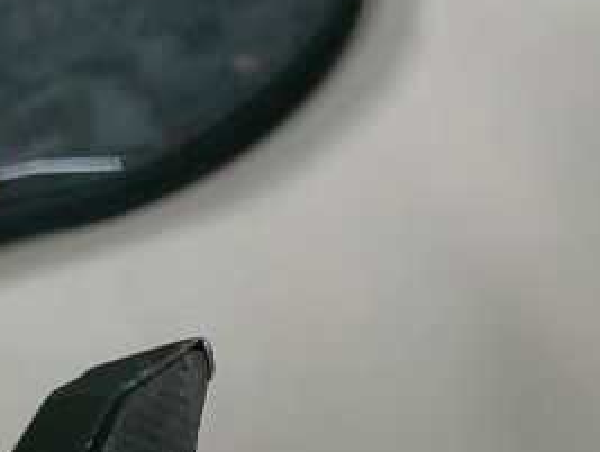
Could you estimate how far the spot at pixel (210, 70) is from the camera in millimetres? Return JSON.
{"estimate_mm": 278}
Could you estimate how far the spot at pixel (7, 147) is from the camera in millimetres? Return JSON.
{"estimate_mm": 278}
Could you estimate how far the spot at pixel (295, 19) is from the camera in millimetres? Return JSON.
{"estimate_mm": 281}
Could you estimate how far the spot at pixel (131, 421) is from the camera in millimetres? Return JSON.
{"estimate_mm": 79}
Could you estimate how far the spot at pixel (61, 410) is from the camera in millimetres? Return JSON.
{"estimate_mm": 79}
Could you estimate how far the spot at pixel (95, 133) is from the camera in millimetres? Return JSON.
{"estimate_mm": 275}
Is the spot at pixel (144, 437) nearer than 200 mm to the camera or not? Return JSON.
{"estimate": true}
Estimate, in the real 3D scene, the distance from the spot at pixel (61, 410) to the spot at pixel (7, 147). In millimetres, please. Return JSON.
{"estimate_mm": 213}
